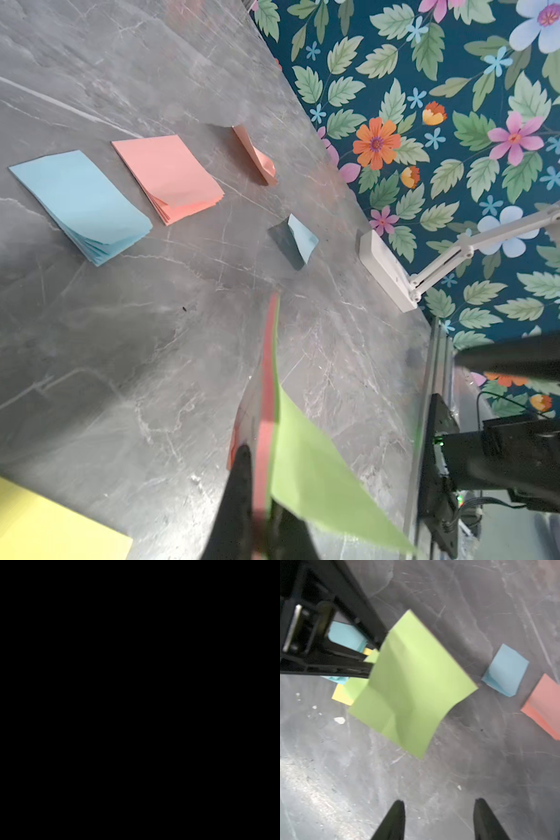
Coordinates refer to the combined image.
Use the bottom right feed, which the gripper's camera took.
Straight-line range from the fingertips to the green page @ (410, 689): 74 mm.
